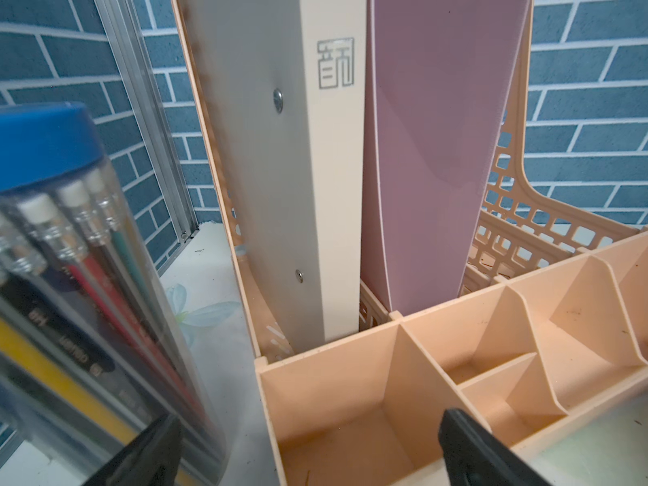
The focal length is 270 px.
In this picture, how far from the camera is the spot at pixel (221, 258)?
Options: 83 cm | 39 cm | 178 cm
39 cm
How far away does the spot at pixel (193, 256) sit from the point where this was shot?
Options: 24 cm | 8 cm | 14 cm | 40 cm
40 cm
At what distance from the camera does the spot at pixel (453, 301) appear?
Options: 17 cm | 25 cm | 37 cm
17 cm
Let me check the distance from the spot at pixel (193, 256) to the spot at pixel (325, 164).
Options: 36 cm | 25 cm
36 cm
distance from camera to the spot at pixel (461, 323)?
Options: 32 cm | 18 cm
18 cm
How far back from the lens is the spot at pixel (104, 95)?
Options: 24 cm | 52 cm | 35 cm
35 cm
Where along the depth axis is the spot at pixel (325, 164), counting from the camera?
Options: 11 cm | 16 cm
11 cm
Range to the spot at pixel (580, 301)?
Options: 21 cm | 37 cm
21 cm
